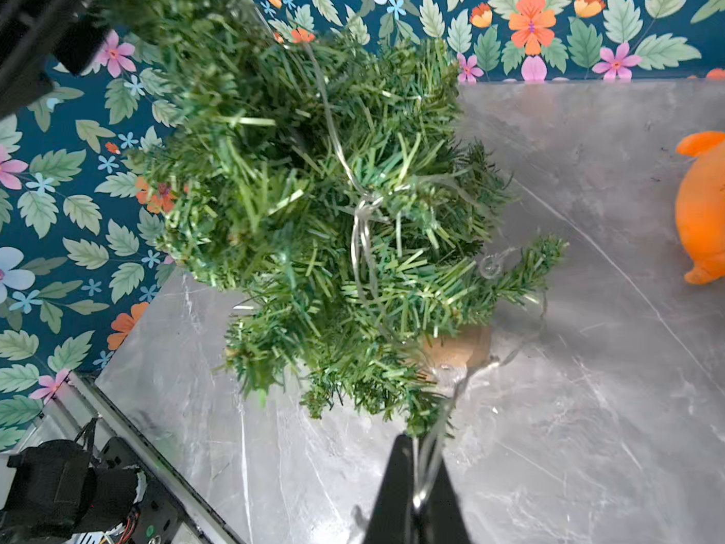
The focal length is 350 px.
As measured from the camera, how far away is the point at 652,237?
0.348m

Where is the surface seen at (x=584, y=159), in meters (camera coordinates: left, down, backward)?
(-0.303, -0.143, -0.429)

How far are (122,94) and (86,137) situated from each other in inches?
3.78

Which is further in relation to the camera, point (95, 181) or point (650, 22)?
point (95, 181)

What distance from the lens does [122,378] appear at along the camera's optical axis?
0.667m

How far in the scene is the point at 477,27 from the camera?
1.755 ft

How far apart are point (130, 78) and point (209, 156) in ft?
2.292

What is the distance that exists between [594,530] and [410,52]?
14.60 inches

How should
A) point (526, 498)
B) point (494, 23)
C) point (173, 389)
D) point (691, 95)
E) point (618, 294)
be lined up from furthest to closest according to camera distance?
point (173, 389), point (494, 23), point (691, 95), point (618, 294), point (526, 498)

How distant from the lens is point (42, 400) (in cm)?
70.9

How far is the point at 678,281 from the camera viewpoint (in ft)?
1.047

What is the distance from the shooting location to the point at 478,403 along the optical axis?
36.7cm

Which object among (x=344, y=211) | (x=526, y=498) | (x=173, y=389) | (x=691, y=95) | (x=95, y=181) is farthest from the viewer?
(x=95, y=181)

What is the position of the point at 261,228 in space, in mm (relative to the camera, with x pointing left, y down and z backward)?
(41, -17, -151)

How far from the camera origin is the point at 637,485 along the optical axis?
0.276 meters

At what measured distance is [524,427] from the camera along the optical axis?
13.24 inches

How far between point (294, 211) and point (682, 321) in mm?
382

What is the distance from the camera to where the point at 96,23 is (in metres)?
0.148

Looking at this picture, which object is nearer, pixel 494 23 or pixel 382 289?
pixel 382 289

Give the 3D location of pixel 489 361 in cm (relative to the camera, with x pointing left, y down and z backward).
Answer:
(-14.6, 9.4, -37.9)

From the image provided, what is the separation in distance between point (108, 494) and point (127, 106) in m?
0.589

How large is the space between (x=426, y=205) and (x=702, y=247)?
13.36 inches

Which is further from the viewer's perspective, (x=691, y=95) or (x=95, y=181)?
(x=95, y=181)
